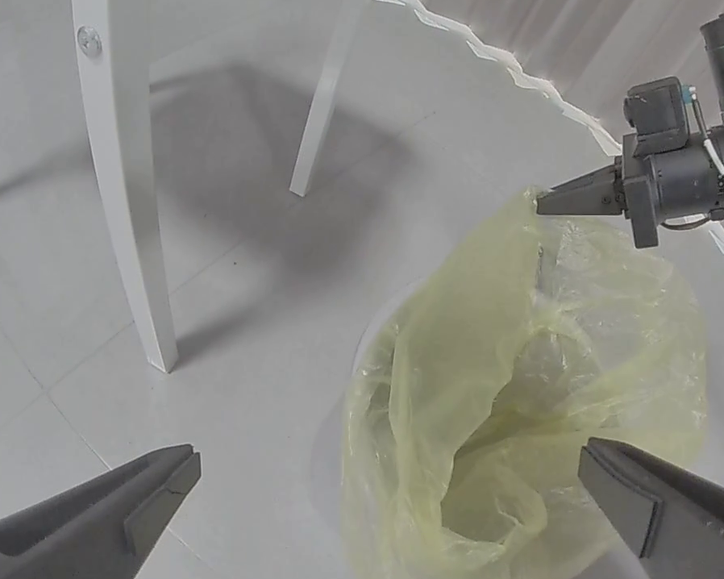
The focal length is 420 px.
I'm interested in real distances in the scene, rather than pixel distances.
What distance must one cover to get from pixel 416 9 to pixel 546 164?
835 millimetres

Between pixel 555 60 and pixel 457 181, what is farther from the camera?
pixel 555 60

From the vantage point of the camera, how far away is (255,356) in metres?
0.485

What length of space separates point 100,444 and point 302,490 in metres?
0.213

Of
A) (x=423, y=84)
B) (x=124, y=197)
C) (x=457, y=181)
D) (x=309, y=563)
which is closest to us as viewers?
(x=124, y=197)

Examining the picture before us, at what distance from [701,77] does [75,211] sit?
5.081 feet

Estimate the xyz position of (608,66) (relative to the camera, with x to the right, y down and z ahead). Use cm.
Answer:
(76.8, -68.0, 105.9)

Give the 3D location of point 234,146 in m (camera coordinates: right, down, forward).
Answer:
(-0.214, -0.234, 0.652)

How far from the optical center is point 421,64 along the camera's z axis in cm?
105.3

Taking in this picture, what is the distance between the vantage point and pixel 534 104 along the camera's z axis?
3.805ft

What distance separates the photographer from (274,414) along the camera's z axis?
456 mm

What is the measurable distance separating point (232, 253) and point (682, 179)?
50.2 centimetres

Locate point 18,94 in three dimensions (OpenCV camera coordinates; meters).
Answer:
(-0.608, -0.324, 0.559)

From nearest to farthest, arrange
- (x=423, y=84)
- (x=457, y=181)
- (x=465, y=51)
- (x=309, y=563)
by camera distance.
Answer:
(x=309, y=563)
(x=457, y=181)
(x=423, y=84)
(x=465, y=51)

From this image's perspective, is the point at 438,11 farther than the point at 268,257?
Yes

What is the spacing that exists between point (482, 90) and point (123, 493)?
124.0cm

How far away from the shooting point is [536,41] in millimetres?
1146

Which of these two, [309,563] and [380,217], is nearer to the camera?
[309,563]

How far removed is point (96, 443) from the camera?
0.375 m

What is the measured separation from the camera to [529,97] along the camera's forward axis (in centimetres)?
119.0

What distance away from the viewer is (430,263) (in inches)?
25.71

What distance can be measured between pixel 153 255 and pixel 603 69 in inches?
53.84

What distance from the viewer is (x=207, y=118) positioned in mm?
668
